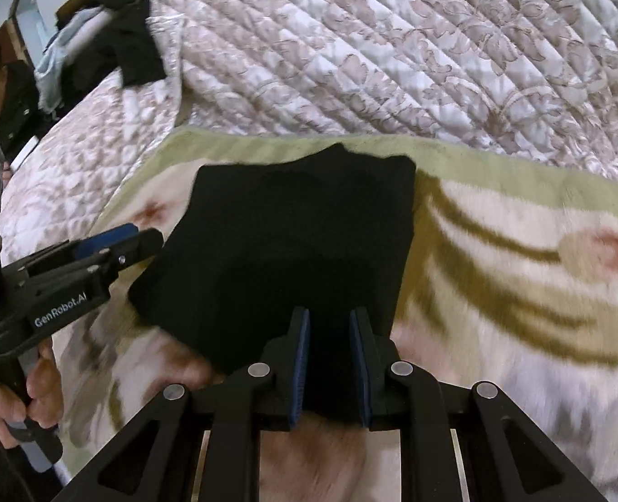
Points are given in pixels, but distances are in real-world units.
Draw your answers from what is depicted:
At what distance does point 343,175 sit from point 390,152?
0.072 meters

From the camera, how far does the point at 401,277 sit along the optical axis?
168mm

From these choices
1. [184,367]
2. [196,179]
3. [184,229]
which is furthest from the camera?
[196,179]

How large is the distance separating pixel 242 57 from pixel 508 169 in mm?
362

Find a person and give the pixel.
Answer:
[7,114]

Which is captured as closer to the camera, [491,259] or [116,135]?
[491,259]

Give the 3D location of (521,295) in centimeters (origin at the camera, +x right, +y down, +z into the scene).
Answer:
(14.4, 3.1, 14.9)

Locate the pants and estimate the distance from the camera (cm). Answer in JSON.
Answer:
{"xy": [293, 223], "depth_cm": 19.9}

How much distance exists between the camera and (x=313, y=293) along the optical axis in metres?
0.162

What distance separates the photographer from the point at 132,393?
18.0 cm

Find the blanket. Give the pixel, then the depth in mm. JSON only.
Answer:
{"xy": [534, 304], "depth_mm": 141}

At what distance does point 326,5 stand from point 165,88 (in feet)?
1.029

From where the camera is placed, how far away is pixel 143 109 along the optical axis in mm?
364

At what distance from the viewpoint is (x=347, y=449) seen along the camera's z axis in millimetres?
126

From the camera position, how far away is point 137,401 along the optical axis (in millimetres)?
174

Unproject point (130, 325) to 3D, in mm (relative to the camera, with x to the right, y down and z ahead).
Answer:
(-173, 72, 224)

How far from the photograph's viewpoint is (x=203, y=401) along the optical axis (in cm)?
7.0

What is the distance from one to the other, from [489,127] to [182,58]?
450 millimetres

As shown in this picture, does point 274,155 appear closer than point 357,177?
No

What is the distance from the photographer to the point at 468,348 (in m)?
0.143
